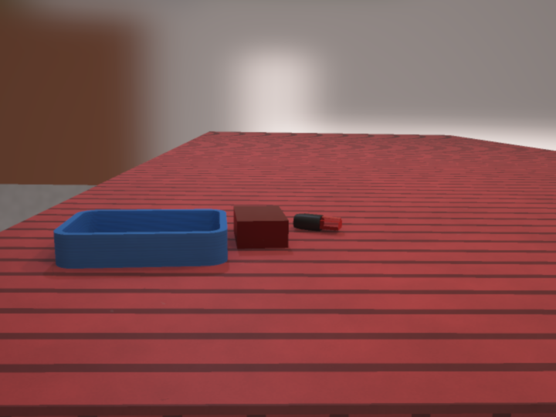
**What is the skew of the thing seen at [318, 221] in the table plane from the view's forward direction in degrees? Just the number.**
69

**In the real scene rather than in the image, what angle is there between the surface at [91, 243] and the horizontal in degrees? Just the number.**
90

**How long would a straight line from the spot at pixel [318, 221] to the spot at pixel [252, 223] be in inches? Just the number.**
3

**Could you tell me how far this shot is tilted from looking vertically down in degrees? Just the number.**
79

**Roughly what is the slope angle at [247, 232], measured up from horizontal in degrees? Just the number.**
90

